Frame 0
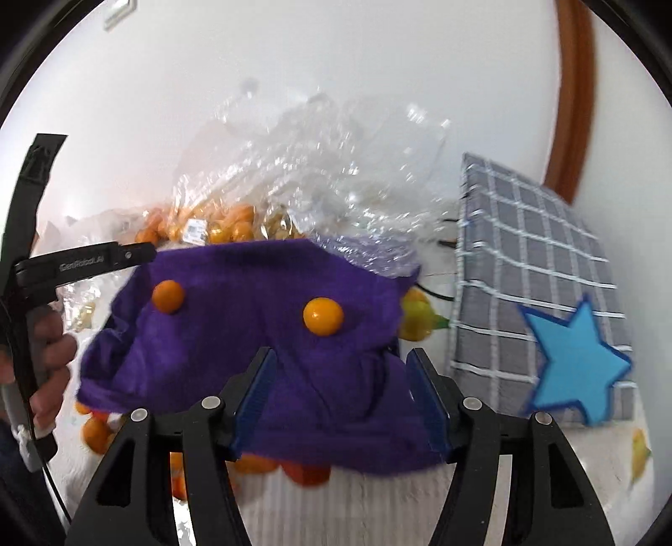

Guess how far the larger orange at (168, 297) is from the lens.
Roughly 0.246 m from the viewpoint.

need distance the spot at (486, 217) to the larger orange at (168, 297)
The distance is about 0.368 m.

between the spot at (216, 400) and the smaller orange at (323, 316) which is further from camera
The smaller orange at (323, 316), by depth.

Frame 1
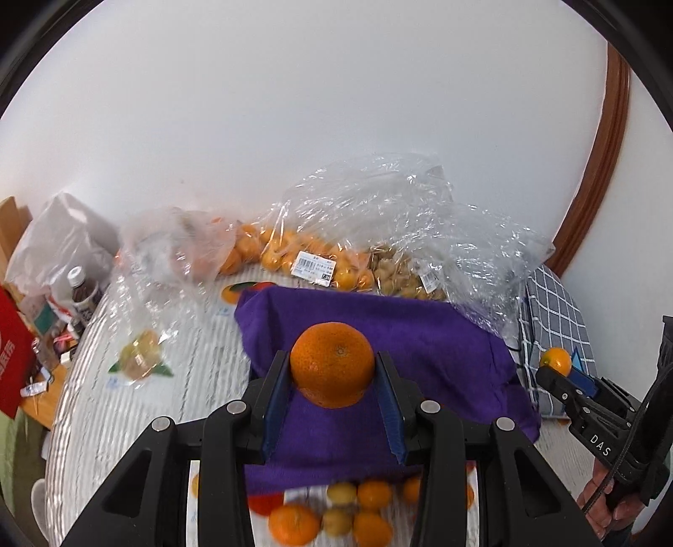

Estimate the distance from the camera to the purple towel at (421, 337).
0.330 m or so.

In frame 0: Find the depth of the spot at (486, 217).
Around 0.246 m.

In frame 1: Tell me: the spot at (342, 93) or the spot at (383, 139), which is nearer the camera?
It's the spot at (342, 93).

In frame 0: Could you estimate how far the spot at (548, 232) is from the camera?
It's about 0.239 m away.

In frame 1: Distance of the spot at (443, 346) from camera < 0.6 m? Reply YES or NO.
YES

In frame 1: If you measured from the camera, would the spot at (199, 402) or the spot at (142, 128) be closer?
The spot at (199, 402) is closer to the camera.

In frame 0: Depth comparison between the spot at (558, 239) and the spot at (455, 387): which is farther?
The spot at (558, 239) is further.

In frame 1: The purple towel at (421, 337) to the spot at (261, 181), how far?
Roughly 0.338 m.

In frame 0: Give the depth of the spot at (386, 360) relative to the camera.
It's roughly 0.190 m from the lens.

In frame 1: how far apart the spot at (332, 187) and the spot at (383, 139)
Estimated: 0.120 m.

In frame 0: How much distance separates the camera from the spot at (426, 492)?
It's about 0.134 m away.

